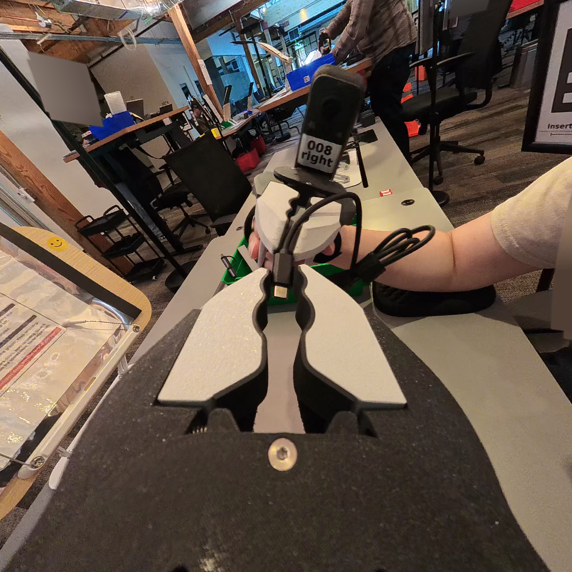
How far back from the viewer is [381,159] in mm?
1059

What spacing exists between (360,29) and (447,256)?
190.2 centimetres

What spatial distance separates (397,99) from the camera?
1.762 m

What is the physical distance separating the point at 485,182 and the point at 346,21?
153.6 centimetres

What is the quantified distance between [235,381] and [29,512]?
606 millimetres

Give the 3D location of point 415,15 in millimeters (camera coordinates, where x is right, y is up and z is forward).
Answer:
(1170, 2455, 2175)

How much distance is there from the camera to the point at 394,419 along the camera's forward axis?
6.0 centimetres

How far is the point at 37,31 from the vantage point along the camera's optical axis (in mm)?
3927

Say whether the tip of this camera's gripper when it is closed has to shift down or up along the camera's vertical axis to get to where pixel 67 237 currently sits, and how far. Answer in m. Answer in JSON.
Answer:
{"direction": "up", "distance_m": 0.771}

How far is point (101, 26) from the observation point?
4839 mm

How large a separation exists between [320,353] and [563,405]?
373 millimetres

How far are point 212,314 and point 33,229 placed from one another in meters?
0.469

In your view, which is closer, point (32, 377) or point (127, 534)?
point (127, 534)

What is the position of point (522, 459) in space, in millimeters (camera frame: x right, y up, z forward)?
(246, -180, 250)

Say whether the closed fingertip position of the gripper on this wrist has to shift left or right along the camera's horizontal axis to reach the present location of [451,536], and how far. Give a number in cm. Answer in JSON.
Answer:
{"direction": "right", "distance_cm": 2.8}

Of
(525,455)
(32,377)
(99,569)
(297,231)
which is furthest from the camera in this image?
(32,377)

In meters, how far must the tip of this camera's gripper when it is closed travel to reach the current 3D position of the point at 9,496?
0.401

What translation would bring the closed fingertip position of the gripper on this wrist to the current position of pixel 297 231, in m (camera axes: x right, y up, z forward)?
(0.008, 0.026, 0.010)

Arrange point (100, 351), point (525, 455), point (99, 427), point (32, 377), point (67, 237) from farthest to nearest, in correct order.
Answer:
point (67, 237) → point (100, 351) → point (32, 377) → point (525, 455) → point (99, 427)

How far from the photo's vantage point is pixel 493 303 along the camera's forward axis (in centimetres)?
37.8

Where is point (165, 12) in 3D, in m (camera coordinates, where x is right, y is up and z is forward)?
(-2.240, 5.105, 4.472)

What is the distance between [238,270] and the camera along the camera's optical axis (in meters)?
0.570

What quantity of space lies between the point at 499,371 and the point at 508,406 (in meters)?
0.044

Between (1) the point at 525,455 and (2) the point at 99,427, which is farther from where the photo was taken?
(1) the point at 525,455

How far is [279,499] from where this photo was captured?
0.043 m

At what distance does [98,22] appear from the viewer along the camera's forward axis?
4.787m

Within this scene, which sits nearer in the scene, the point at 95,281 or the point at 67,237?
the point at 95,281
